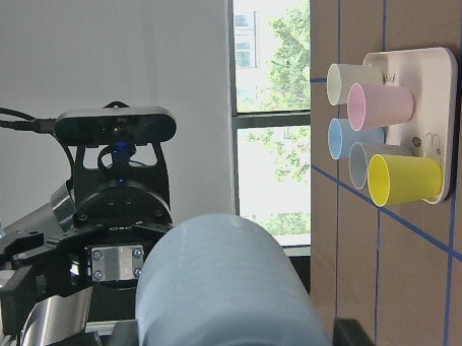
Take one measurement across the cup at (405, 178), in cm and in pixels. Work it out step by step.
Physical size ≈ 6.5 cm
Edges: (405, 156), (405, 202)
Apparent size = 202 - 156 = 46 px
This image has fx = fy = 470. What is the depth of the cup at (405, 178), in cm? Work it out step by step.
Distance = focal length * physical size / apparent size = 470 * 6.5 / 46 = 66.4 cm
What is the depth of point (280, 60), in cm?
254.2
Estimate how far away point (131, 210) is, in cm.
31.9
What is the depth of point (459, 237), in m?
0.64
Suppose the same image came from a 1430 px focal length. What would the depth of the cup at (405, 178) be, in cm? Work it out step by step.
Distance = focal length * physical size / apparent size = 1430 * 6.5 / 46 = 202.1 cm
